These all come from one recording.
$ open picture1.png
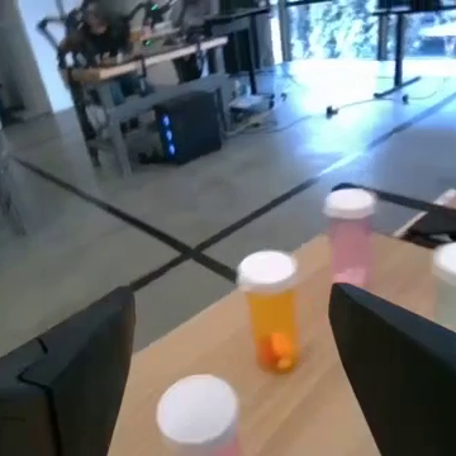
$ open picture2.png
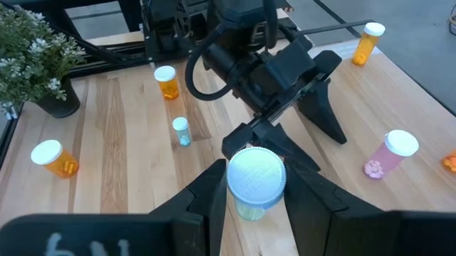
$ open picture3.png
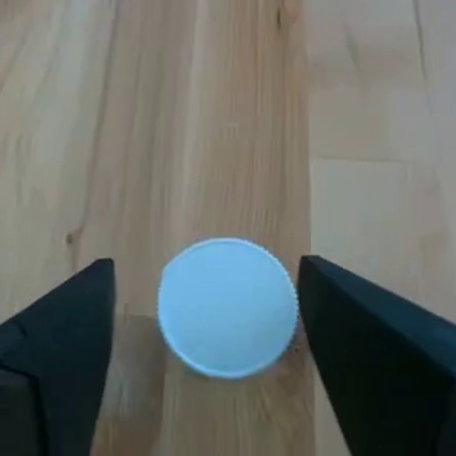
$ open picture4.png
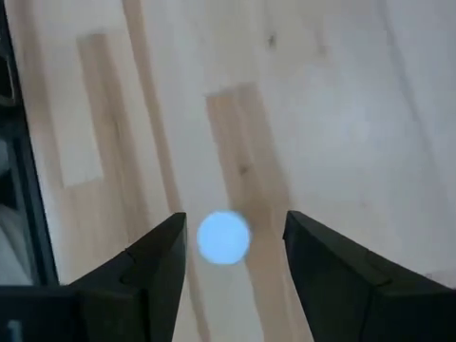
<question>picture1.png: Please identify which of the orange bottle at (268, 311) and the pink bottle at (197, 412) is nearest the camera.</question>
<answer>The pink bottle, it seems.</answer>
